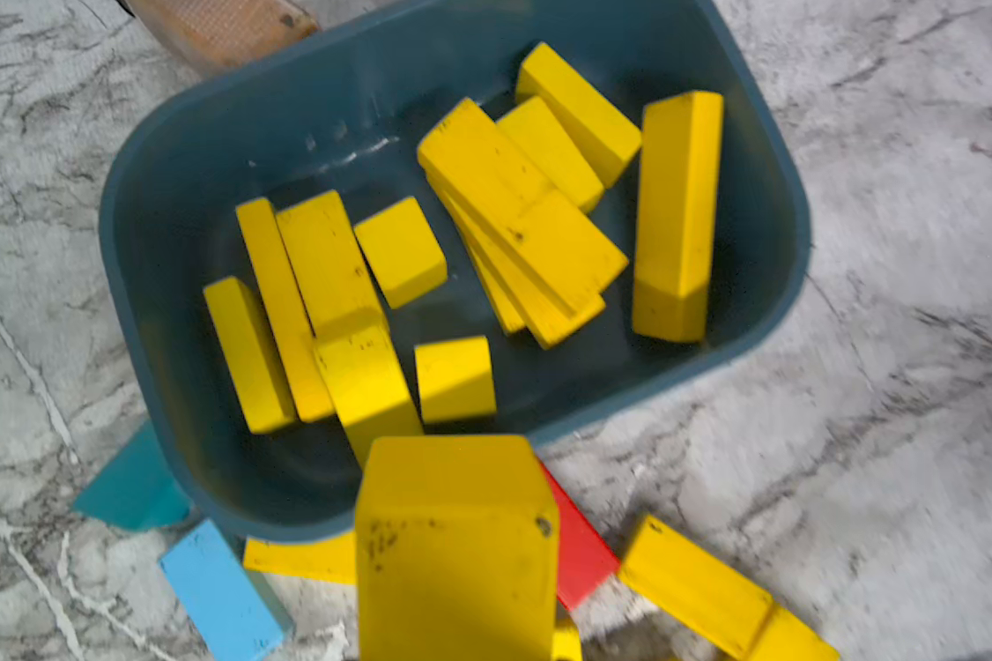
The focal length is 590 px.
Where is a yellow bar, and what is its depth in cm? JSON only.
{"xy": [240, 323], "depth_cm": 23.5}
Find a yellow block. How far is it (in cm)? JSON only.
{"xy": [457, 522], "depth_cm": 7.8}
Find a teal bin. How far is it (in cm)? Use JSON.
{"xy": [316, 121], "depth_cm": 25.4}
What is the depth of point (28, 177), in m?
0.275
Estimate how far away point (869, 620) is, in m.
0.247
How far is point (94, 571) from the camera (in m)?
0.254
